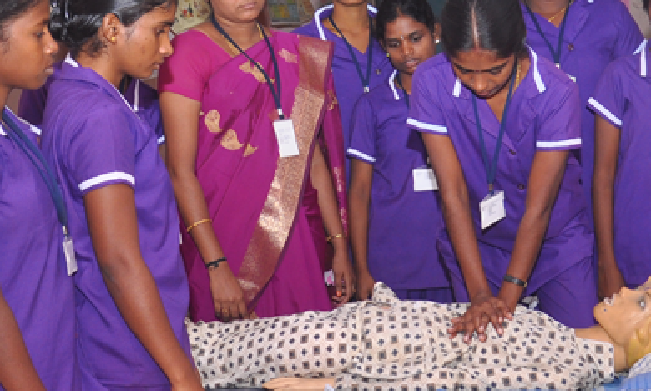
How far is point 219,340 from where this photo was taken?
7.98 ft

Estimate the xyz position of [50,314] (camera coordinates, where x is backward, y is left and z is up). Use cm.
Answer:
(-174, 48, -21)

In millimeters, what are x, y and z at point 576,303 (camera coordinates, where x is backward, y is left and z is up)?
(-2537, -680, -293)

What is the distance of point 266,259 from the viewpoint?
2637 mm

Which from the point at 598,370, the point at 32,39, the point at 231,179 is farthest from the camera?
the point at 231,179

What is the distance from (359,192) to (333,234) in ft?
0.78

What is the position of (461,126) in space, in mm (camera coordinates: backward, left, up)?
(-2531, -364, 186)

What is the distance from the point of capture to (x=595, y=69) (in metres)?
2.92

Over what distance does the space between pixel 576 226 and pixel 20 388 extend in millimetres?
1512

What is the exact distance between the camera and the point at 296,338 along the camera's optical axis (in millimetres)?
2318

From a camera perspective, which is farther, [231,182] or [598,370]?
[231,182]

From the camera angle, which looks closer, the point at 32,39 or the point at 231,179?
the point at 32,39

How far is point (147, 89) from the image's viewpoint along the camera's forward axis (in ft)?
9.24

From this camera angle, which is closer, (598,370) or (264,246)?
(598,370)

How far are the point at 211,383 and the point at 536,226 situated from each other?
0.90 metres

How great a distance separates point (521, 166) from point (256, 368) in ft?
2.84

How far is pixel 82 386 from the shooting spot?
1816mm

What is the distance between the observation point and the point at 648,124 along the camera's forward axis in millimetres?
2647

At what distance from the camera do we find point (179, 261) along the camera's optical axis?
1943mm

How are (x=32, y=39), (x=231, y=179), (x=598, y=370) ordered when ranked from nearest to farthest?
(x=32, y=39), (x=598, y=370), (x=231, y=179)

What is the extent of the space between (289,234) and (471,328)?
627mm

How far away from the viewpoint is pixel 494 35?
2.31m

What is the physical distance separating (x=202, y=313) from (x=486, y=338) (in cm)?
80
